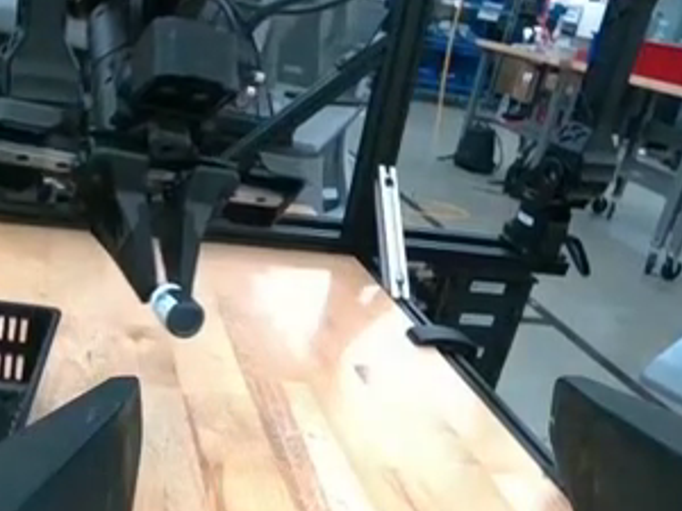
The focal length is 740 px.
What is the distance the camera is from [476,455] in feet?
1.617

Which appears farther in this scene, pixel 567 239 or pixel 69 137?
pixel 567 239

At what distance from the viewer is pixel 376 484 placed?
436 mm

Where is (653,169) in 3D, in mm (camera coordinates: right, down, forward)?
(1506, -416, 3711)

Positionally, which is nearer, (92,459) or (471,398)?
(92,459)

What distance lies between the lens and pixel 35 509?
67mm

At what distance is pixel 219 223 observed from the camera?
0.769m

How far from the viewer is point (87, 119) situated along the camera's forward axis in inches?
15.45

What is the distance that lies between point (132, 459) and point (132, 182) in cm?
30.0

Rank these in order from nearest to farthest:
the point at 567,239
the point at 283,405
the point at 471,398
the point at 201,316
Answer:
1. the point at 201,316
2. the point at 283,405
3. the point at 471,398
4. the point at 567,239

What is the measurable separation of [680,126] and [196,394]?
3700mm

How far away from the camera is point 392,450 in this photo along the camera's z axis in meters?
0.475

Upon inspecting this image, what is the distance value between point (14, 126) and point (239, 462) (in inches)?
8.84

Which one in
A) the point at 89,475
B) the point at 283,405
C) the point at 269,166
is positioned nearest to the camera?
the point at 89,475

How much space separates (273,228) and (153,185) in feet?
1.294

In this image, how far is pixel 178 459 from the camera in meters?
0.415

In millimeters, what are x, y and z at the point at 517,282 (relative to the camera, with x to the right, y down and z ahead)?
(207, 33, 896)

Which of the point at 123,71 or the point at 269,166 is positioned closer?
the point at 123,71

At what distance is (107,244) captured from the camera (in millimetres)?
386

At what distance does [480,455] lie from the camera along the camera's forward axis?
0.494m

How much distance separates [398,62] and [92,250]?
0.355 m

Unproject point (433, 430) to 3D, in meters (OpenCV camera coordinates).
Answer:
(0.062, 0.121, 0.512)

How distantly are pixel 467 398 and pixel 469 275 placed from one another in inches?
12.70
